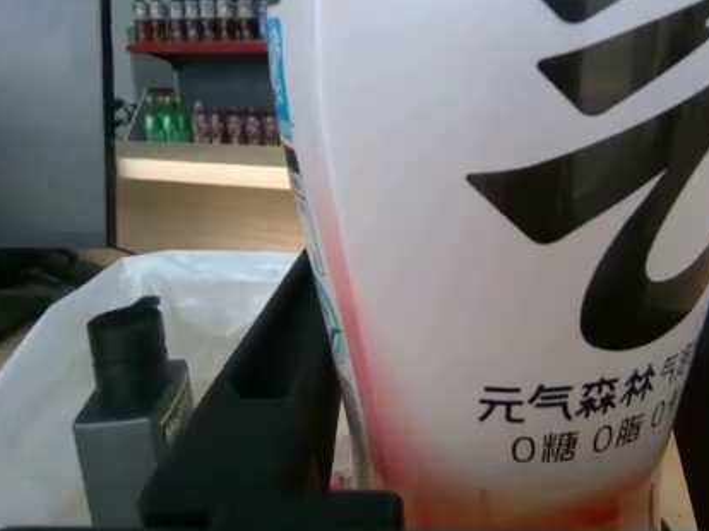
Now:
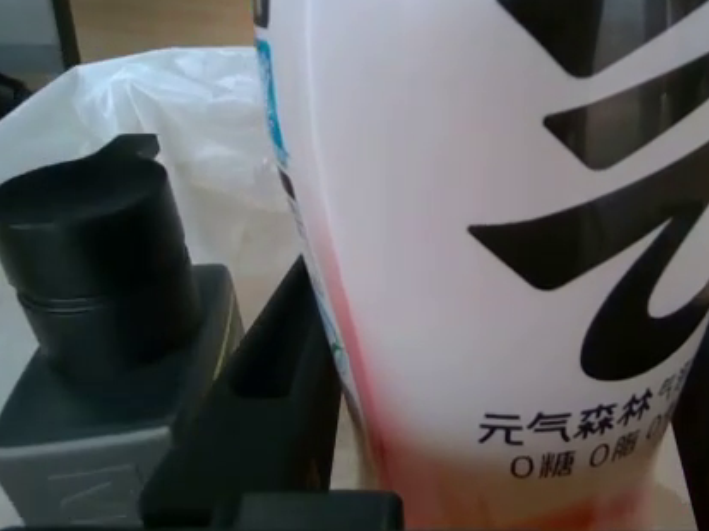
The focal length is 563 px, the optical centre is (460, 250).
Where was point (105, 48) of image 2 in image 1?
[136, 226]
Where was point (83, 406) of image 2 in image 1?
[112, 405]
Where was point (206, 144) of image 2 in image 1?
[186, 301]
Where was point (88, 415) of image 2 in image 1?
[114, 408]
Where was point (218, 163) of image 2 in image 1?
[191, 309]
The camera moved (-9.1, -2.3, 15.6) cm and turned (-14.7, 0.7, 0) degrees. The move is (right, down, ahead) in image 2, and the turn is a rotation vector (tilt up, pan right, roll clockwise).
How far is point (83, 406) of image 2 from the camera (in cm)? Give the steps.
In image 1: (112, 405)
Lens distortion: small
With the camera's turn undone = (112, 405) rotated by (14.7, -0.7, 0) degrees = (115, 257)
Disparity in y = 257 - 406 = -149 px
Pixels from centre = 257 - 250 = 7 px
Depth = (focal length * move down - pixels from centre * move ahead) / disparity = (563 * (-2.3) - 7 * 15.6) / (-149) = (-1294.9 - 109.2) / (-149) = -1404.1 / (-149) = 9.4 cm
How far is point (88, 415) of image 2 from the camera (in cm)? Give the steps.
In image 1: (114, 408)
Lens distortion: small
With the camera's turn undone = (114, 408) rotated by (14.7, -0.7, 0) degrees = (118, 260)
Disparity in y = 260 - 415 = -155 px
Pixels from centre = 260 - 250 = 10 px
Depth = (focal length * move down - pixels from centre * move ahead) / disparity = (563 * (-2.3) - 10 * 15.6) / (-155) = (-1294.9 - 156) / (-155) = -1450.9 / (-155) = 9.4 cm
